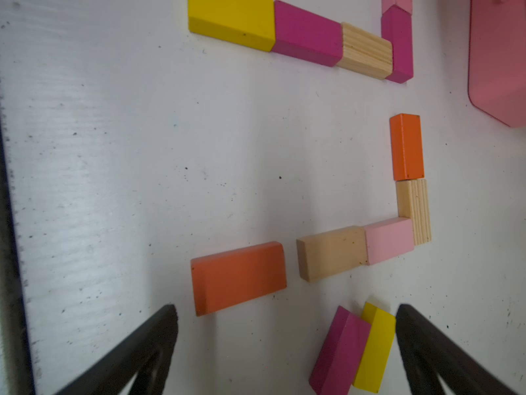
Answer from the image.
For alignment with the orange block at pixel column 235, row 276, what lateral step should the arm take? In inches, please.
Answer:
1.2 inches left, more or less.
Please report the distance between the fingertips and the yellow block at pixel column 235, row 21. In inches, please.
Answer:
6.9 inches, roughly.
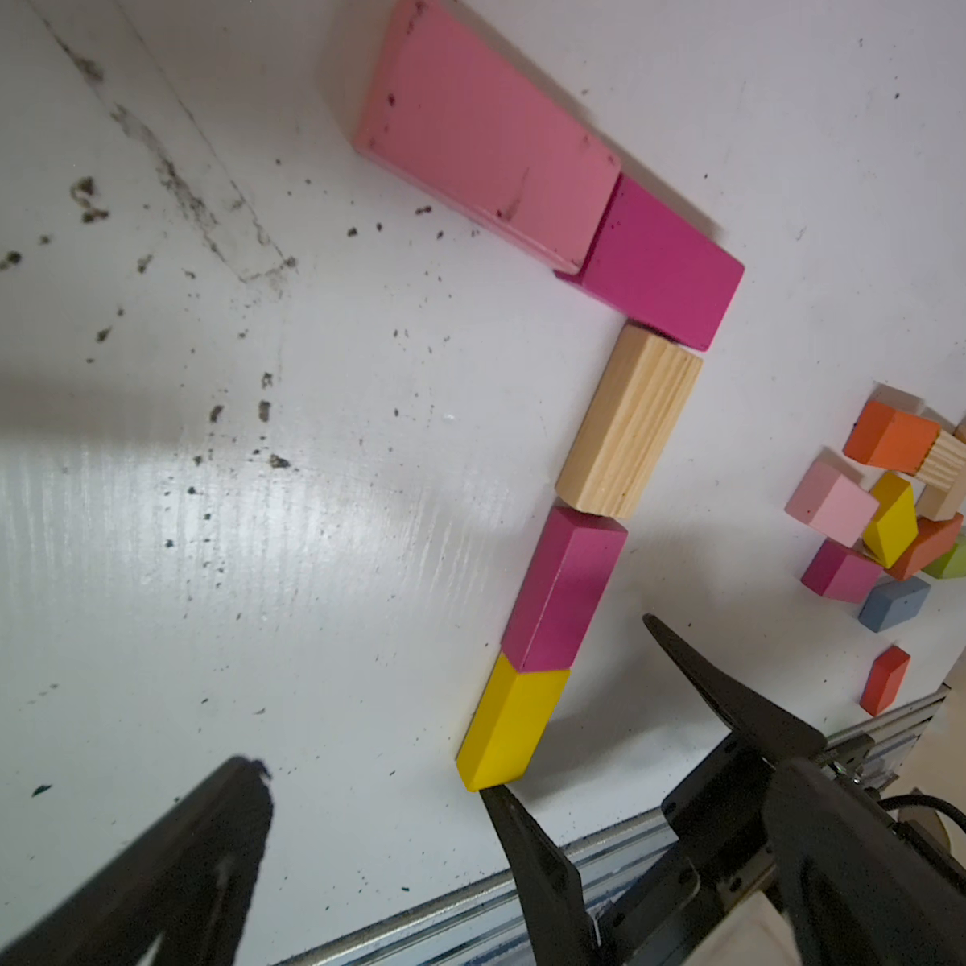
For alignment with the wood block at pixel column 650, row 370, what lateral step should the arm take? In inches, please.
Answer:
1.6 inches right, more or less.
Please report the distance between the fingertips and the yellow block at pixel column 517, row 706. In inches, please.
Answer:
4.9 inches, roughly.
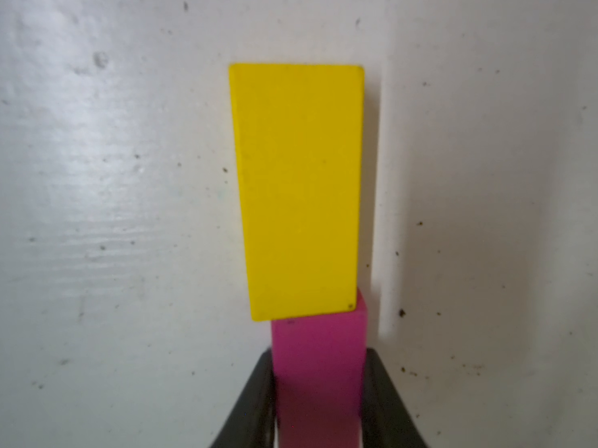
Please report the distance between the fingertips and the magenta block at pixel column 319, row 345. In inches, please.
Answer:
0.8 inches, roughly.
